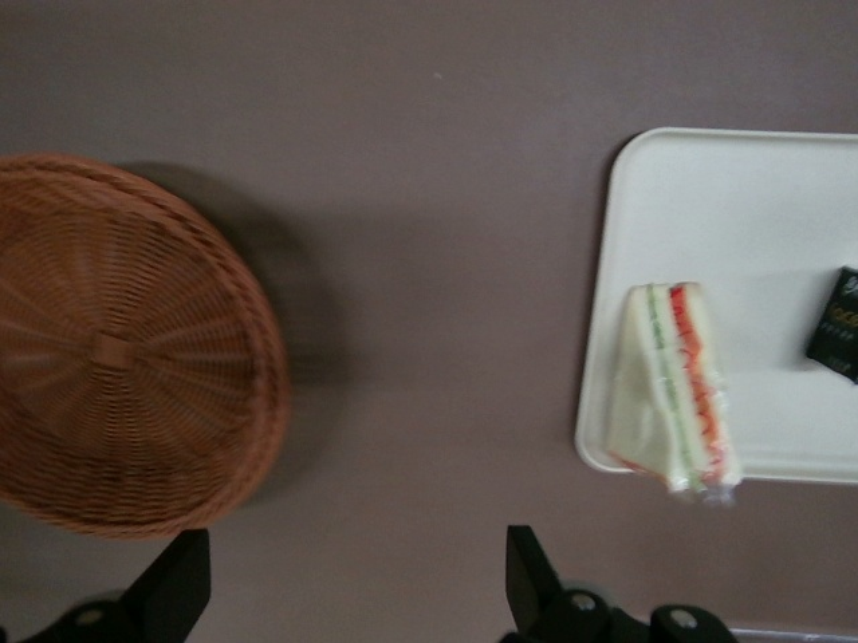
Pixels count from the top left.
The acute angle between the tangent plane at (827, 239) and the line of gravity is 89 deg.
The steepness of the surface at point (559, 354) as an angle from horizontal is 0 deg.
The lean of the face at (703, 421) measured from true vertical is 48 deg.
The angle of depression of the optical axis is 73 deg.
